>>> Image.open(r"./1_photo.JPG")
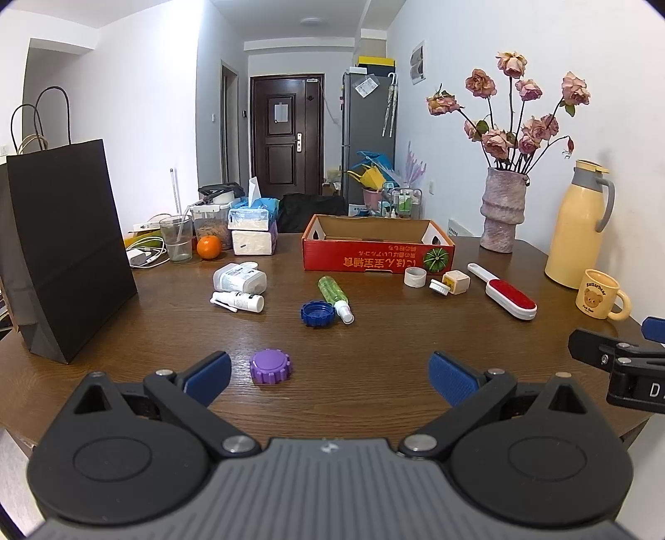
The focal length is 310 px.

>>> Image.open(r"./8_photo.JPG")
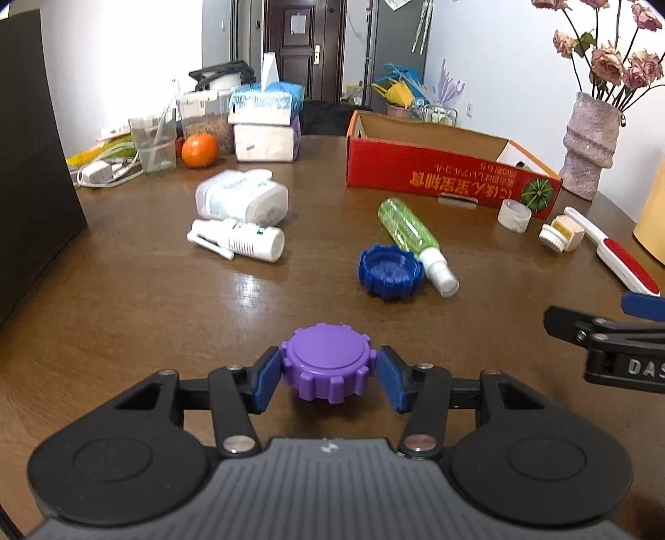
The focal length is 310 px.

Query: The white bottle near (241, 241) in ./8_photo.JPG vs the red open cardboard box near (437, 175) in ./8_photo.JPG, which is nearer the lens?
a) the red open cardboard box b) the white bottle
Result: b)
